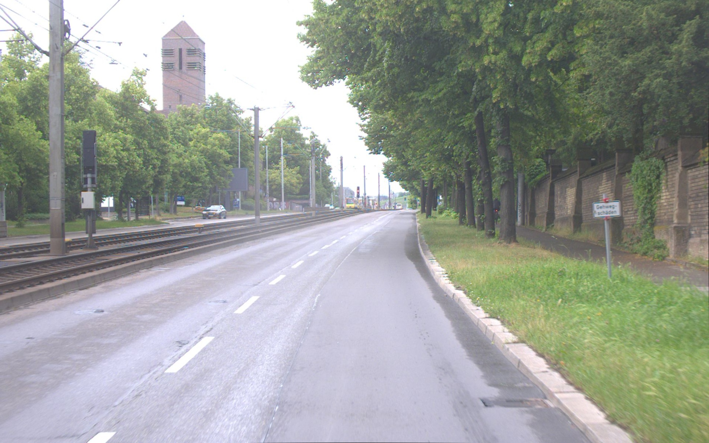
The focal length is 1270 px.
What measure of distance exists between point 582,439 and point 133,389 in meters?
3.99

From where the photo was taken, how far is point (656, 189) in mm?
31341

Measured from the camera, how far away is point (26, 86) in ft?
216

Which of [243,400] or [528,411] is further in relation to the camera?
[243,400]

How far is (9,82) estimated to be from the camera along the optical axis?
6525 centimetres

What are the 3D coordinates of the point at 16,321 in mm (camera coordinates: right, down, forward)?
(-4184, 1298, 15788)

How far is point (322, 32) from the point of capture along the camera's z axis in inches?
1466

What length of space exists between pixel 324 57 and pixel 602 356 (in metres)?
33.1

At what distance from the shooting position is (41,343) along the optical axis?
1351cm

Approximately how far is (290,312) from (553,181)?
4352 cm

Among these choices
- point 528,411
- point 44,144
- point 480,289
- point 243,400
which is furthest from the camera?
point 44,144

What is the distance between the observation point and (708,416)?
280 inches

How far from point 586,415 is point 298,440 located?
2.01 meters

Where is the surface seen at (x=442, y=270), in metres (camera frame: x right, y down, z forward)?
(1.93, 1.15, 27.11)

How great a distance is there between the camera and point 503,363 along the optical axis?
40.1ft

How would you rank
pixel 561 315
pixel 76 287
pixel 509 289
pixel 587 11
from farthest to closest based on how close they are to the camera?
pixel 587 11 → pixel 76 287 → pixel 509 289 → pixel 561 315

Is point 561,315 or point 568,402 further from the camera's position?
point 561,315

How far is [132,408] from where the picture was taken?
372 inches

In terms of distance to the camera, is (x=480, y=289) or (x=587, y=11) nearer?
(x=480, y=289)

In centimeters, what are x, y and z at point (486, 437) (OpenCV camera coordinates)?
(89, 145, 836)

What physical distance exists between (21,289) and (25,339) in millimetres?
7241

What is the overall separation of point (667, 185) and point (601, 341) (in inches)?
831

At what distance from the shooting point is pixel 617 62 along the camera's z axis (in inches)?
1033
